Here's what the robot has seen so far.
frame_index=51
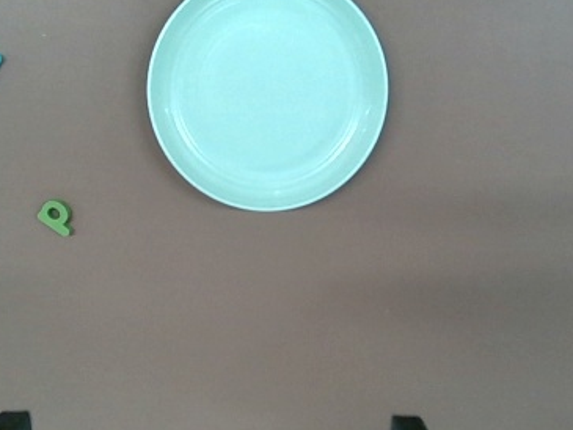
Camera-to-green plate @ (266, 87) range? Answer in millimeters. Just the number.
519

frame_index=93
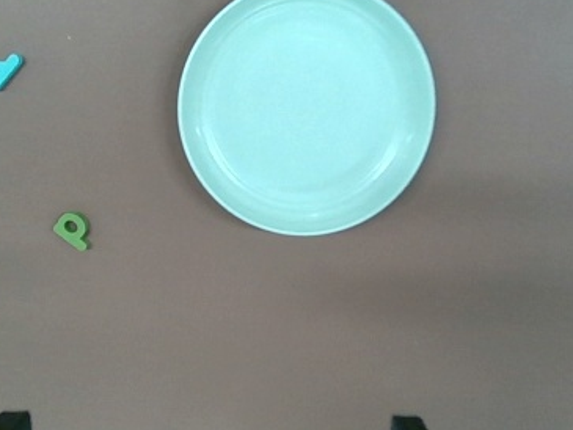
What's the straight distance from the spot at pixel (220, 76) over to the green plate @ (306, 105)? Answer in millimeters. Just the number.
73

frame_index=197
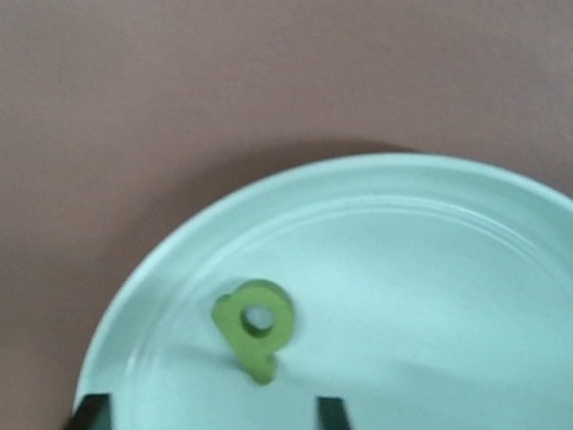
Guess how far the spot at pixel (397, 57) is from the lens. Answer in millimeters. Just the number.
188

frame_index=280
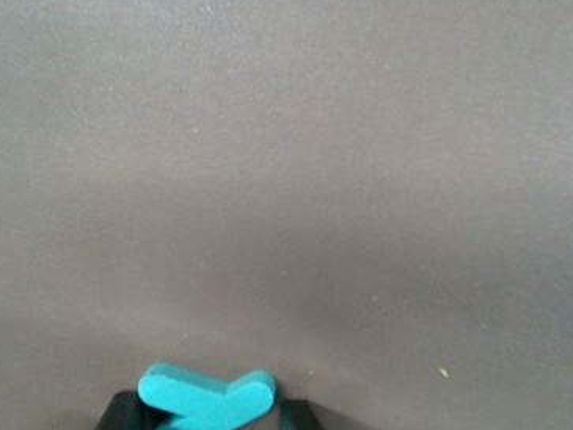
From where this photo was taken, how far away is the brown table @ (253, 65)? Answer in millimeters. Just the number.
141

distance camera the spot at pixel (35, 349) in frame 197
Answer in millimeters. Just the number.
212

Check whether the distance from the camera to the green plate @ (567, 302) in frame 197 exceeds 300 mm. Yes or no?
No.

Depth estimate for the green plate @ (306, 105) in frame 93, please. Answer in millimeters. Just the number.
489

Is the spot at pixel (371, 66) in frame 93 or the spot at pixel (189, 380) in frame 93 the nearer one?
spot at pixel (371, 66) in frame 93

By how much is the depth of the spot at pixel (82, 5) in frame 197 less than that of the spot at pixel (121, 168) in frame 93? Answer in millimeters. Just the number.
317

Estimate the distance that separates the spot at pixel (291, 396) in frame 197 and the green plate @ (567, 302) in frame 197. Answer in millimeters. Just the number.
96

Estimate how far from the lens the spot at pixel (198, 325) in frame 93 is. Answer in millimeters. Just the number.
540

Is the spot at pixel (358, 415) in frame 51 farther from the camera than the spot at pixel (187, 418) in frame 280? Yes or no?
Yes.

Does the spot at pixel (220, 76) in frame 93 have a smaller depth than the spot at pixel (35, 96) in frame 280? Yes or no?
No.

